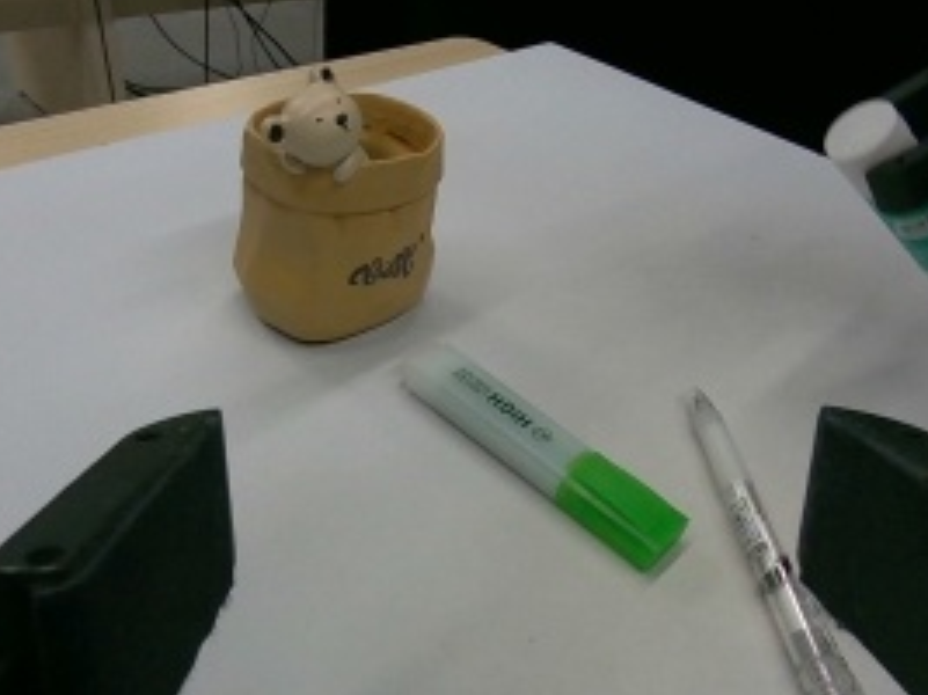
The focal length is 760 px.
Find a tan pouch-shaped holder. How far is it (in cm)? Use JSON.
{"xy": [331, 251], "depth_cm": 28.5}
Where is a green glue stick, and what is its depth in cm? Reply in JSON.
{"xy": [634, 522], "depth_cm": 24.7}
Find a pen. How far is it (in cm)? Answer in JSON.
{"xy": [825, 679], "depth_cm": 21.9}
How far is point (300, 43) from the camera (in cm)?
168.0
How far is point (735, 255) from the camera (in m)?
0.41
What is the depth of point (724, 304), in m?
0.38
